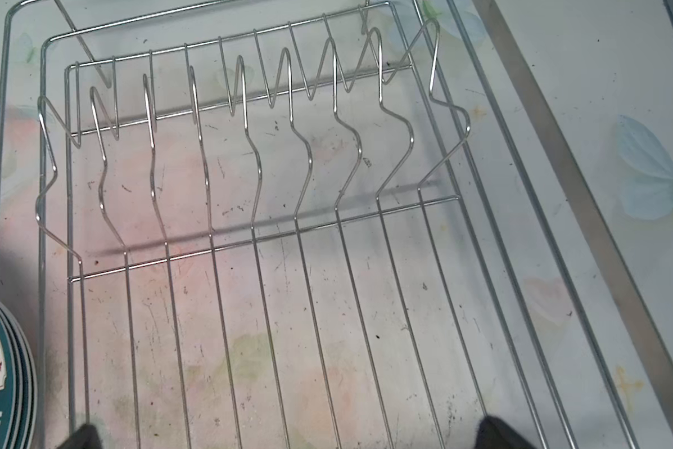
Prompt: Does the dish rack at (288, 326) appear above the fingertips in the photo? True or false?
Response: true

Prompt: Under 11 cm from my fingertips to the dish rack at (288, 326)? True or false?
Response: false

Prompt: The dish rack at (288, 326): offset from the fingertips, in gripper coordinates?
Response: 0.6 cm right, 9.8 cm down, 15.2 cm forward

